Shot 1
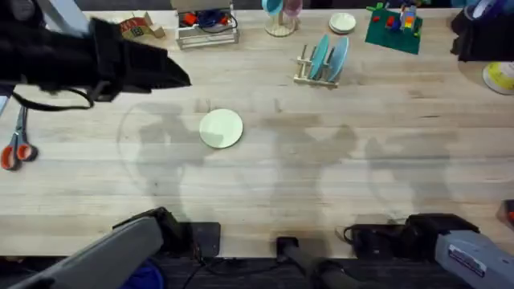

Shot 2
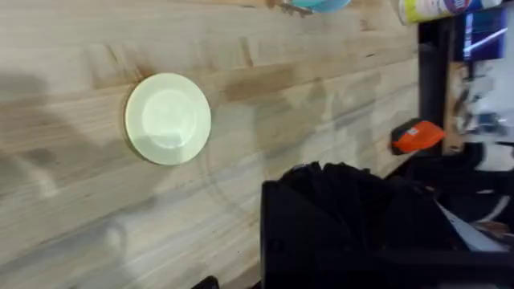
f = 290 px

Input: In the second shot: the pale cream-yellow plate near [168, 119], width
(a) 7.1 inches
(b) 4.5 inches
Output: b
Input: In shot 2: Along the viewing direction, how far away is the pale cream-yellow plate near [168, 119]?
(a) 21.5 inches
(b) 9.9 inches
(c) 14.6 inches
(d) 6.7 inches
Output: c
